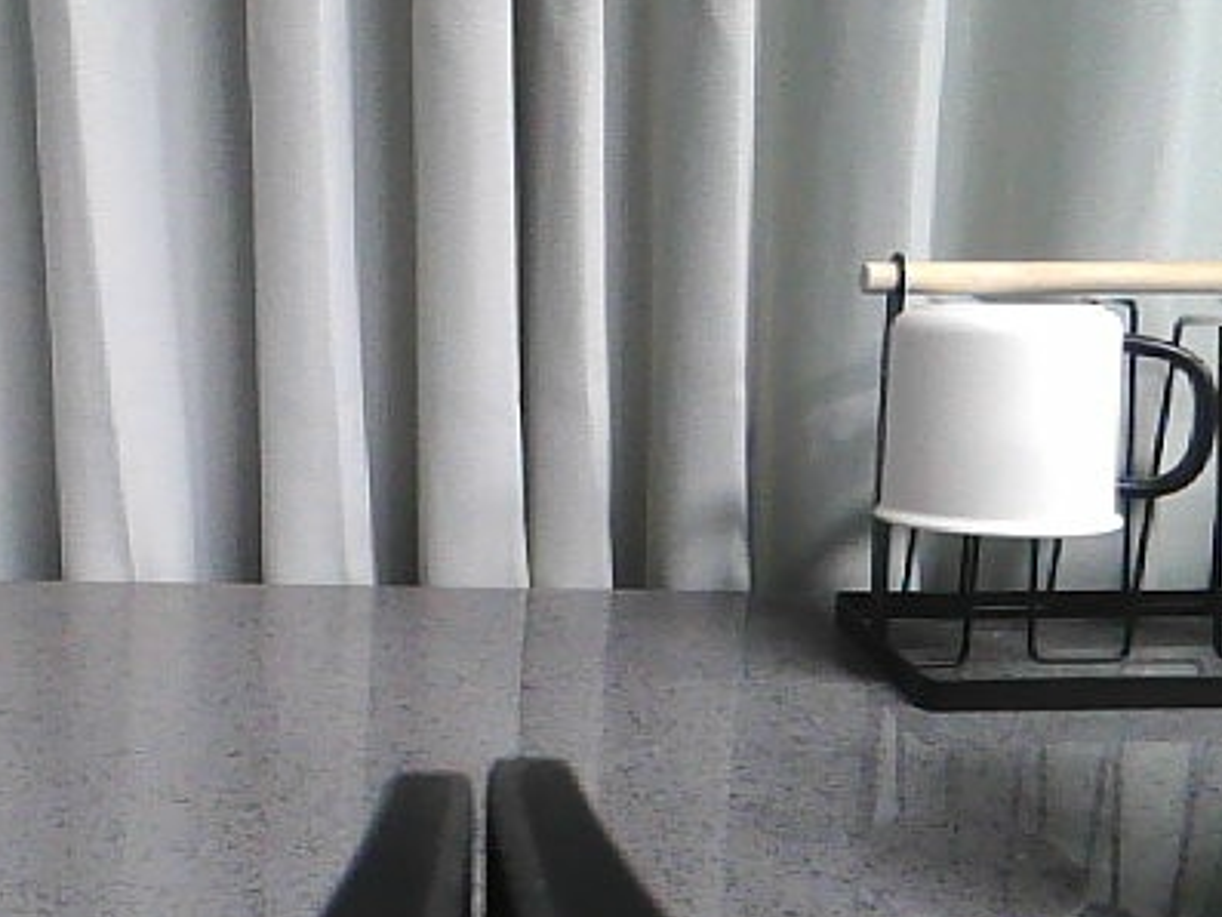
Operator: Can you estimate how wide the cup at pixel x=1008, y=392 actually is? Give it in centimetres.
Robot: Maybe 8.8cm.
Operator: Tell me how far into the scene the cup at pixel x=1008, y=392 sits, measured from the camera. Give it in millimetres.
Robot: Depth: 579mm.
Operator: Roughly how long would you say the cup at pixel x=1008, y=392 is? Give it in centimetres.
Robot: I'd say 12.8cm.
